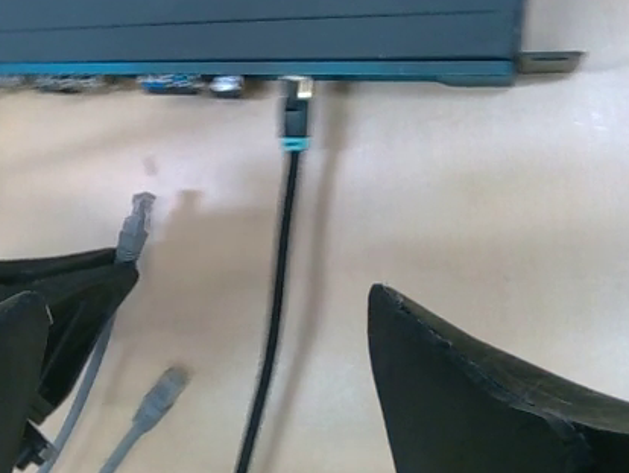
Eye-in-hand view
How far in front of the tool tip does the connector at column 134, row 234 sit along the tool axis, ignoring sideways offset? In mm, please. 111 mm.
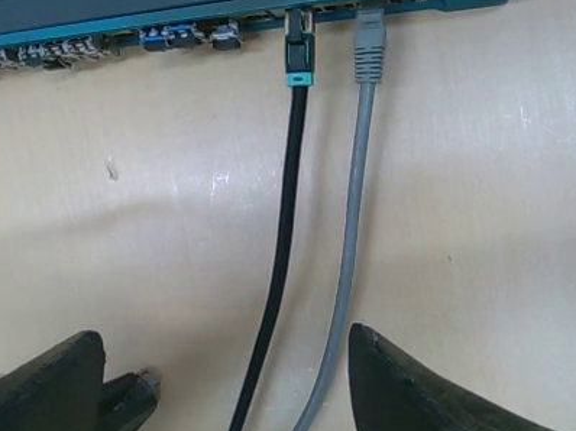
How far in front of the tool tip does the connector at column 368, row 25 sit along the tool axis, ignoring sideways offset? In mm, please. 150 mm.
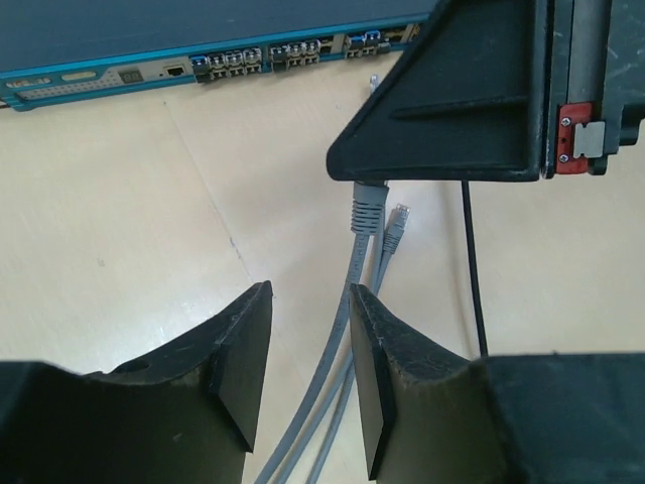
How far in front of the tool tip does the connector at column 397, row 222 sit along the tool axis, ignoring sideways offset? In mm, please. 146 mm.
